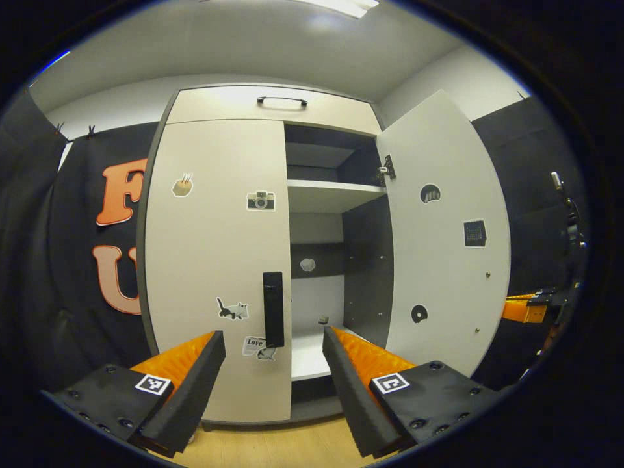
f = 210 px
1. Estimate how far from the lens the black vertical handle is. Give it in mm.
306
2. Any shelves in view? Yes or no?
Yes.
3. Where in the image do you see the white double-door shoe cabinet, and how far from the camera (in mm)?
(273, 104), 398 millimeters
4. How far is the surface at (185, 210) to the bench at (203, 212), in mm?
Not in view.
